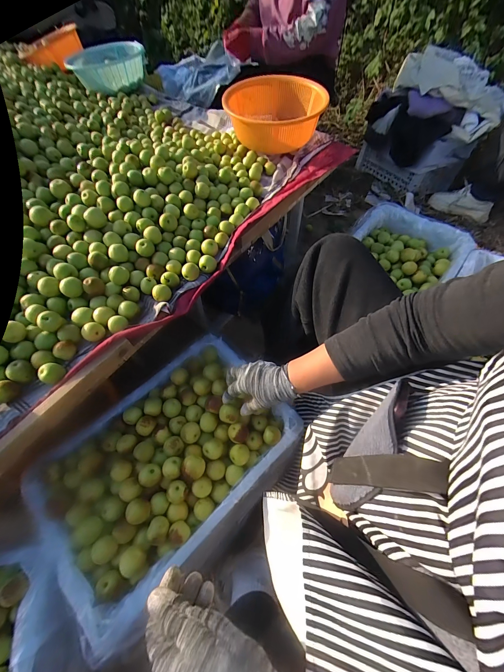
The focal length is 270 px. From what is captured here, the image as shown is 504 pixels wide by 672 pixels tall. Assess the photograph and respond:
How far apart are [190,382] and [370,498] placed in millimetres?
375

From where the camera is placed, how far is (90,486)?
0.434 metres

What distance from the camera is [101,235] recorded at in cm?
52.5

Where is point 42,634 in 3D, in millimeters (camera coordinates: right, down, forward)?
(-279, 398, 354)

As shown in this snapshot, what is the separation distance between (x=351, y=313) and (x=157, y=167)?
527 mm

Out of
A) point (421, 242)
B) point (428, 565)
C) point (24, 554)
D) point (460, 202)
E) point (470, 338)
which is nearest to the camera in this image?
point (428, 565)

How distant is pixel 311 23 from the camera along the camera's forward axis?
3.099ft

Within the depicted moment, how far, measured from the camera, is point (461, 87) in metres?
1.032

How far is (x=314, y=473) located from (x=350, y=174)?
139.0 cm

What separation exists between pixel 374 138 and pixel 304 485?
1.570m

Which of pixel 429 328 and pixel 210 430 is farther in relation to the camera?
pixel 210 430

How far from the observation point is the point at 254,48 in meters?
1.010

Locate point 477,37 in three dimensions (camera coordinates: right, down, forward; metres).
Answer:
(1.085, -1.436, 1.283)

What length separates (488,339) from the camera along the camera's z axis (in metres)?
0.251

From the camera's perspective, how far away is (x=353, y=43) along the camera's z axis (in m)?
1.746

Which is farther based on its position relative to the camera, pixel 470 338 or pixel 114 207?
pixel 114 207

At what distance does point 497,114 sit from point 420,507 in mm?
1544

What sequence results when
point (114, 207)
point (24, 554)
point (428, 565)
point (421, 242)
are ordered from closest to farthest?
point (428, 565) → point (24, 554) → point (114, 207) → point (421, 242)

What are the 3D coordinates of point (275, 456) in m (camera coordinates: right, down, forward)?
(0.041, 0.213, 0.466)

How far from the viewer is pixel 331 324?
1.446 feet

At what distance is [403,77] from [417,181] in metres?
0.453

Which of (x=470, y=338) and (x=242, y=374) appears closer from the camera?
(x=470, y=338)

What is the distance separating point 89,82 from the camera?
2.942 ft
